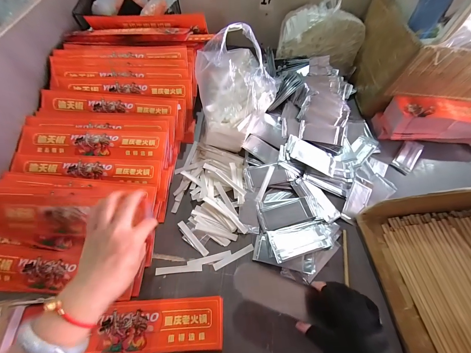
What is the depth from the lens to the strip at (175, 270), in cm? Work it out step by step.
Edges: (155, 271), (202, 267)
Real size across the view ≈ 9.5 cm
Size in the image = √((202 − 155)² + (271 − 267)²) = 47 px
Focal length ≈ 200 px
Distance from the camera = focal length × real size / size in the image = 200 × 9.5 / 47 = 40.4 cm
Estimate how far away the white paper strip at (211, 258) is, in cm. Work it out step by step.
Edges: (187, 264), (231, 253)
Real size across the view ≈ 9.3 cm
Size in the image = √((231 − 187)² + (264 − 253)²) = 45 px
Distance from the camera = focal length × real size / size in the image = 200 × 9.3 / 45 = 41.3 cm
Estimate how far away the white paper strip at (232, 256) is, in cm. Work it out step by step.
Edges: (213, 268), (253, 246)
Real size across the view ≈ 9.5 cm
Size in the image = √((253 − 213)² + (268 − 246)²) = 46 px
Distance from the camera = focal length × real size / size in the image = 200 × 9.5 / 46 = 41.3 cm
